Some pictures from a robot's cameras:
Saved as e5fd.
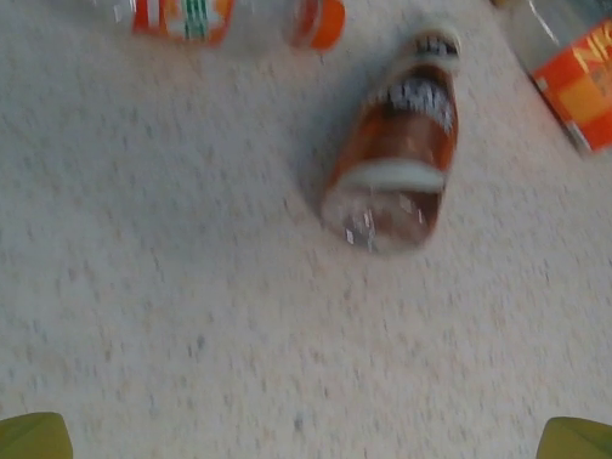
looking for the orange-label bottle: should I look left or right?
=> right
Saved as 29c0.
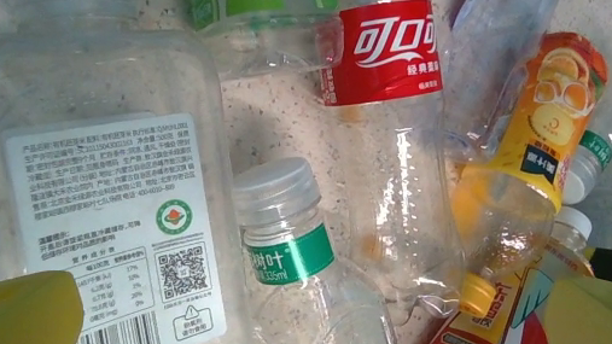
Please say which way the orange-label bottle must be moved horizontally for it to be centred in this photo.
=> left
